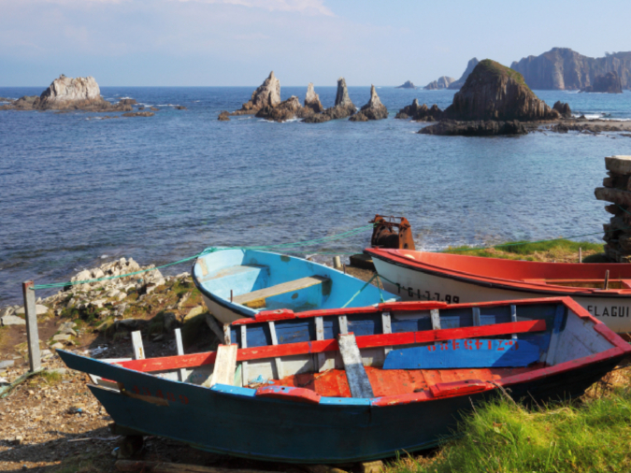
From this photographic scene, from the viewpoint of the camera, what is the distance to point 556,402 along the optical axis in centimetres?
520

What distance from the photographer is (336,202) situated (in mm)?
24456

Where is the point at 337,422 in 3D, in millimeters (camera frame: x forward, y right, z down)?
(4704, 215, 1857)

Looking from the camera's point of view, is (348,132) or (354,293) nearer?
(354,293)

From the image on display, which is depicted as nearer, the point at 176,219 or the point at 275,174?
the point at 176,219

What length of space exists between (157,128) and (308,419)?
222 ft

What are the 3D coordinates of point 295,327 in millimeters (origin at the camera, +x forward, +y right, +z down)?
(6380, -267, 1238)

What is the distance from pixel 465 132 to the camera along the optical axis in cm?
5496

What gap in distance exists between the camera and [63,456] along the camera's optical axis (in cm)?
562

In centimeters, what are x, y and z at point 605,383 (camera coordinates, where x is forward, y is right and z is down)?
(588, 363, 185)

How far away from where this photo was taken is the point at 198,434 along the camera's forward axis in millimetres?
4993

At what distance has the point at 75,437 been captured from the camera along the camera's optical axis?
612cm

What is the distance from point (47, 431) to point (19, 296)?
899 centimetres

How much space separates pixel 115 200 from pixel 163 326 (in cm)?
1765

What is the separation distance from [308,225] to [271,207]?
3.80 metres

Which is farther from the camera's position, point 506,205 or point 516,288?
point 506,205

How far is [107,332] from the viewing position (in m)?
9.98

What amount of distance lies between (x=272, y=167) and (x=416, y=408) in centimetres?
3181

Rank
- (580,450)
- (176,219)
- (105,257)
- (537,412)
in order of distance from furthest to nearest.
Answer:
(176,219) > (105,257) > (537,412) > (580,450)

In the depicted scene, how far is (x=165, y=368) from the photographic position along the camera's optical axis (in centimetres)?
547

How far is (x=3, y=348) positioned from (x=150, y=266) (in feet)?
18.9

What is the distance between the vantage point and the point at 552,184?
28526 mm

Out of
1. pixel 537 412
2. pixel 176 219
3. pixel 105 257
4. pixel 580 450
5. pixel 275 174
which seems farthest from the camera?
pixel 275 174
